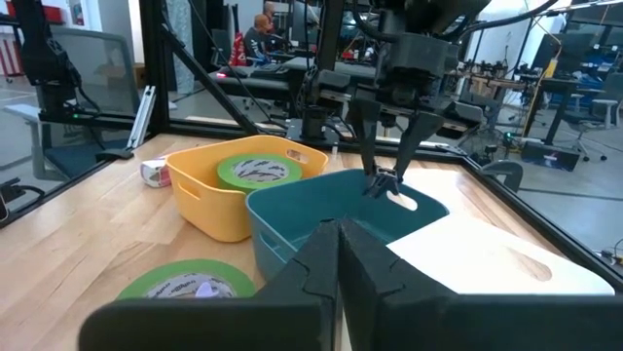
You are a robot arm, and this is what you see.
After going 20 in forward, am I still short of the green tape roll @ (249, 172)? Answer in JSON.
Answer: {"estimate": false}
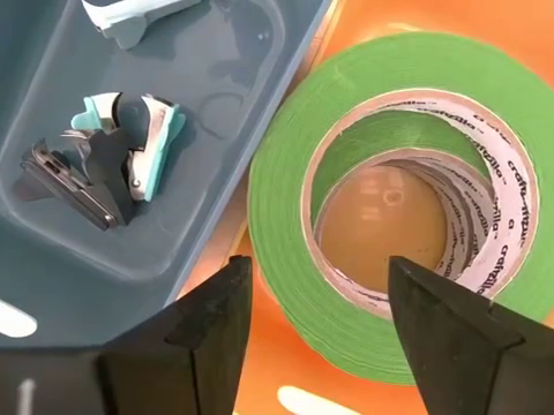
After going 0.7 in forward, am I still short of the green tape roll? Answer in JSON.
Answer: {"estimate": true}
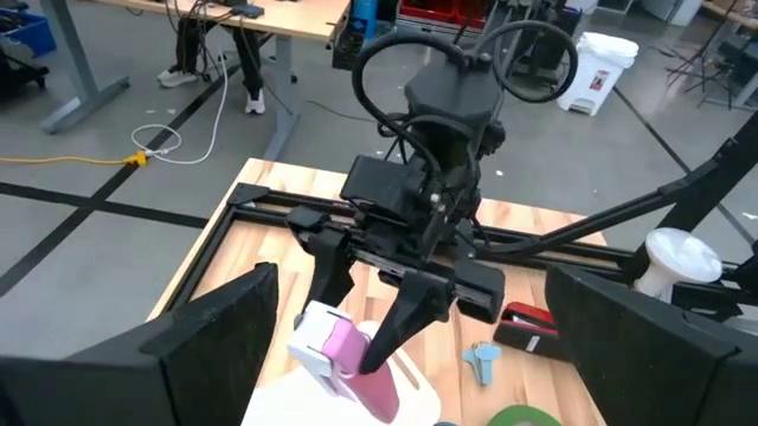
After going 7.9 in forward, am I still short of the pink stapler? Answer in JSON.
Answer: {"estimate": false}
